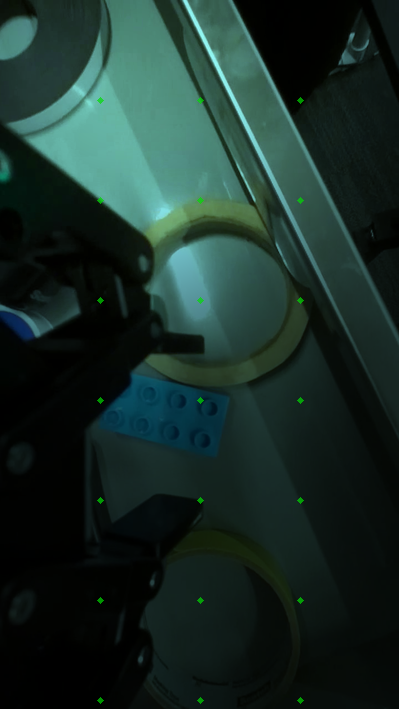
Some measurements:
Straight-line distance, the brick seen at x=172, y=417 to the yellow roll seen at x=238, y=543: 8.5 centimeters.
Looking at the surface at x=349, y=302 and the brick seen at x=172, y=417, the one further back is the brick seen at x=172, y=417.
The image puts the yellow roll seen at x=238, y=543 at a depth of 24.3 centimeters.
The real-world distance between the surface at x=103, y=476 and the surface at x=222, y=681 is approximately 14.7 centimeters.
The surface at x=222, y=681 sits 25.4 centimeters from the camera.
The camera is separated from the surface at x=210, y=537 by 24.6 centimeters.
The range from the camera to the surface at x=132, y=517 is 14.9 centimeters.
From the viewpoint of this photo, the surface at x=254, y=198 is 25.2 centimeters away.
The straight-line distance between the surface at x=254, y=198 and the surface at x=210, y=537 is 20.9 centimeters.
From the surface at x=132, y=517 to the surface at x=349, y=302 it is 13.2 centimeters.
